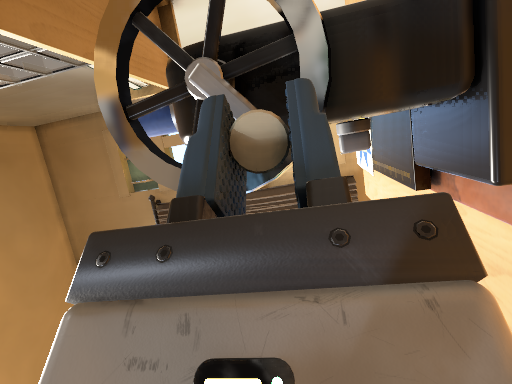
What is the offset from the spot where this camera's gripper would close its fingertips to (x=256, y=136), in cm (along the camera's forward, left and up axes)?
(-2.4, 0.3, -1.2)

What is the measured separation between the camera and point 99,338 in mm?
61

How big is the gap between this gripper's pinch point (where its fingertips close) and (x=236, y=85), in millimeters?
53

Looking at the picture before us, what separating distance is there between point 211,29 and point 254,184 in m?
0.085

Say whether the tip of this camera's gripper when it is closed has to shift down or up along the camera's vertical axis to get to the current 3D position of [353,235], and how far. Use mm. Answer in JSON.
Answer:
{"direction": "down", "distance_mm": 42}

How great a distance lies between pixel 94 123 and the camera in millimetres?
1801

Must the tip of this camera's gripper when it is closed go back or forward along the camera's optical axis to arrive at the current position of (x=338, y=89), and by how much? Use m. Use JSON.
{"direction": "forward", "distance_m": 0.043}

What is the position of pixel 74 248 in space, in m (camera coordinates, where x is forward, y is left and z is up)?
(2.028, 1.328, -0.413)

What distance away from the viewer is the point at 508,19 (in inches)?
5.29

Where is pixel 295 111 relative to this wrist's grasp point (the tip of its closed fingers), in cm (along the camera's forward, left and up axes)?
(-2.9, -1.0, -0.4)

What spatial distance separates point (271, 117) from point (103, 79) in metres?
0.116

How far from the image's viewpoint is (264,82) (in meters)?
0.176

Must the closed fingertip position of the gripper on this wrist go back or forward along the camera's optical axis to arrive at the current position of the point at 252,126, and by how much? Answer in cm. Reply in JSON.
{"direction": "back", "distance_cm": 2.4}

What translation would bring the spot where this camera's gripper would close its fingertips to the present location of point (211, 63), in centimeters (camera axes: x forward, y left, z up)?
(2.0, 2.7, 3.6)

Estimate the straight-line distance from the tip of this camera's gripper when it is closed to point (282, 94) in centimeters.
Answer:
5.8

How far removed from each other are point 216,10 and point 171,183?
0.097 m

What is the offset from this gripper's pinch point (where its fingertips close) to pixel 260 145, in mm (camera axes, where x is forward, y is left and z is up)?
(-24, 2, -15)

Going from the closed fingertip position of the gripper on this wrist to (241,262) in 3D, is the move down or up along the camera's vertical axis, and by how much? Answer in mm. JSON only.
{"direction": "down", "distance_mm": 49}

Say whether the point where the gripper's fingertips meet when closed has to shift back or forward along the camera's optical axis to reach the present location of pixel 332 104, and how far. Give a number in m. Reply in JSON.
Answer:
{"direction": "forward", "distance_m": 0.045}

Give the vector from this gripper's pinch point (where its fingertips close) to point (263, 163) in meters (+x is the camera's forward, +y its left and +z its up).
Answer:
(-0.022, 0.001, -0.022)
